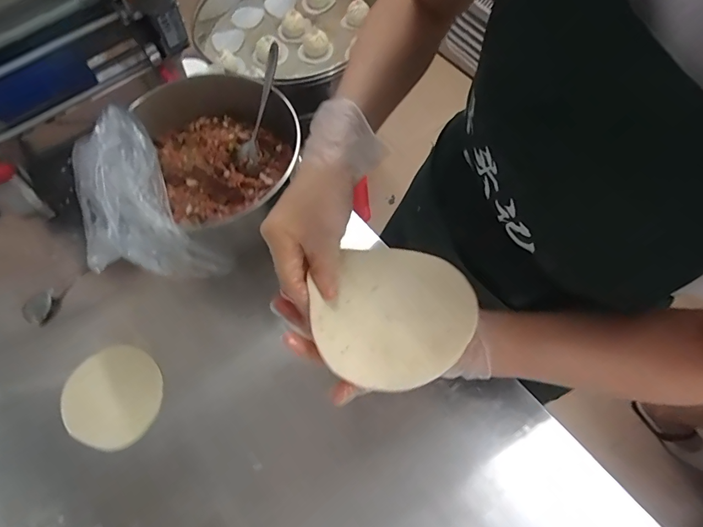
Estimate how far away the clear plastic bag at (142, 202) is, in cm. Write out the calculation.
Opposite edges: (109, 105), (219, 274)
Actual size ≈ 23.9 cm
Size in the image = √((219 − 109)² + (274 − 105)²) = 202 px
Focal length ≈ 410 px
Depth = focal length × actual size ÷ size in the image = 410 × 23.9 ÷ 202 = 48.5 cm
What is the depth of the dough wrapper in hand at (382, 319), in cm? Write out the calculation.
Opposite edges: (309, 319), (478, 319)
Actual size ≈ 13.9 cm
Size in the image = 478 − 309 = 169 px
Depth = focal length × actual size ÷ size in the image = 410 × 13.9 ÷ 169 = 33.7 cm
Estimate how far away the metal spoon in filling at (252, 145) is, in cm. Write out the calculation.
Opposite edges: (277, 43), (245, 170)
Actual size ≈ 17.7 cm
Size in the image = √((277 − 245)² + (170 − 43)²) = 131 px
Depth = focal length × actual size ÷ size in the image = 410 × 17.7 ÷ 131 = 55.4 cm
